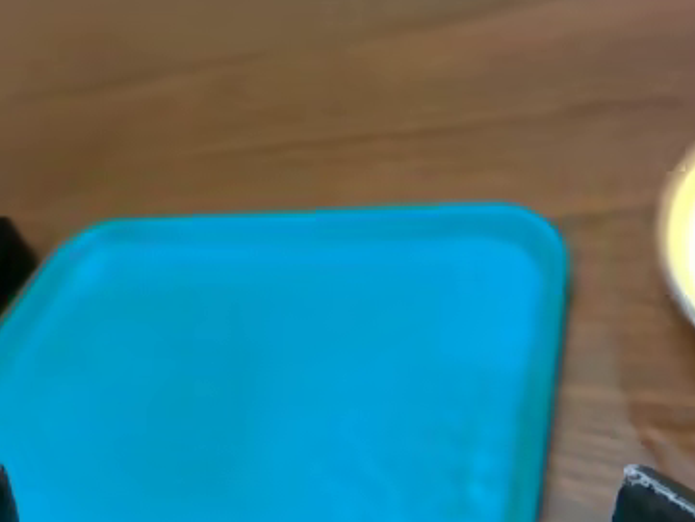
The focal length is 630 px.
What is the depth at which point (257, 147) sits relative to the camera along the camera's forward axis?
52.5cm

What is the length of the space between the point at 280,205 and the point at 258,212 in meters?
0.017

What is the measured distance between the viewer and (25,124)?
29.45 inches

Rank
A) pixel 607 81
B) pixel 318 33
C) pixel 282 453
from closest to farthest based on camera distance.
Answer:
pixel 282 453 < pixel 607 81 < pixel 318 33

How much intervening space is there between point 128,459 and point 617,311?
0.276m

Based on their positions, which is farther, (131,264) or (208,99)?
(208,99)

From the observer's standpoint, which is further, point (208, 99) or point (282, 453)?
point (208, 99)

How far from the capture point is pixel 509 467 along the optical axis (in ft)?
0.915

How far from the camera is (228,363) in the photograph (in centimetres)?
37.6

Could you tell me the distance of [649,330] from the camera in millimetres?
301

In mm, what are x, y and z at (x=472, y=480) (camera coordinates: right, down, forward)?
(55, 98, 280)

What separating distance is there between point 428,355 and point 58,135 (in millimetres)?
546

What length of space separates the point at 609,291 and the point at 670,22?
23.7cm

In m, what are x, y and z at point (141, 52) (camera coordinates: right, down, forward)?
(-0.231, -0.232, 0.686)

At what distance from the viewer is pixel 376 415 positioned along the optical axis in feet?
1.043

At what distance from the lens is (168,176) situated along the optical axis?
1.791 feet

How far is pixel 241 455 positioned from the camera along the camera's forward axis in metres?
0.328

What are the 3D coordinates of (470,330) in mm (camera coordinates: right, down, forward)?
(64, 37, 333)

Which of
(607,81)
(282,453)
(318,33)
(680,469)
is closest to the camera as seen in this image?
(680,469)

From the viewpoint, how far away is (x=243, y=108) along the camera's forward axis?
0.576 meters

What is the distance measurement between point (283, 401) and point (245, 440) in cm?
2.9

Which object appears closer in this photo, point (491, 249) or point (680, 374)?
point (680, 374)

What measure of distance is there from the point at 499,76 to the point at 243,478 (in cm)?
33.7
